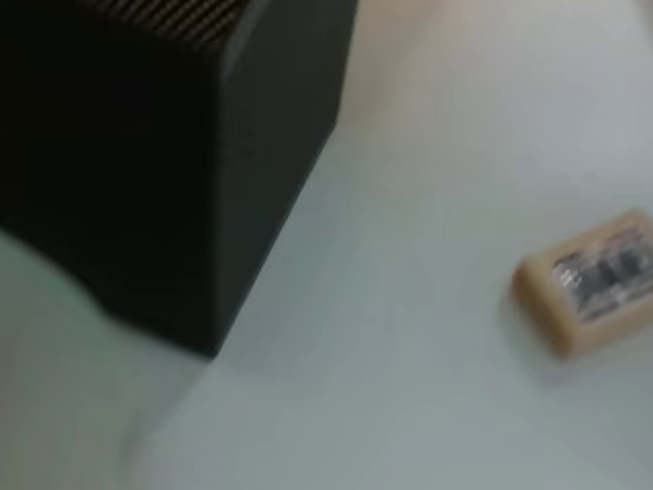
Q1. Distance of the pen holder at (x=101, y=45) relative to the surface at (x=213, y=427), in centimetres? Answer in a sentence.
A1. The 3D distance between the surface at (x=213, y=427) and the pen holder at (x=101, y=45) comes to 10.6 centimetres.

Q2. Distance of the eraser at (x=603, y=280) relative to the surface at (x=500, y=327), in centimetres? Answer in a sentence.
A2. The 3D distance between the surface at (x=500, y=327) and the eraser at (x=603, y=280) comes to 2.4 centimetres.

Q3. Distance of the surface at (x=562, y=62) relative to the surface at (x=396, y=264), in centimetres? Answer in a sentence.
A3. The 3D distance between the surface at (x=396, y=264) and the surface at (x=562, y=62) comes to 7.3 centimetres.

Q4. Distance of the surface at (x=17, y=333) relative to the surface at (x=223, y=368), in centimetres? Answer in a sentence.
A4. The 3D distance between the surface at (x=223, y=368) and the surface at (x=17, y=333) comes to 6.2 centimetres.

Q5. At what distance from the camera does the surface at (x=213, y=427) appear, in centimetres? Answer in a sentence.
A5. In camera coordinates, the surface at (x=213, y=427) has a depth of 26.4 centimetres.

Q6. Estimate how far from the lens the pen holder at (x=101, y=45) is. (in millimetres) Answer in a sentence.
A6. Seen from the camera, the pen holder at (x=101, y=45) lies at a depth of 184 millimetres.

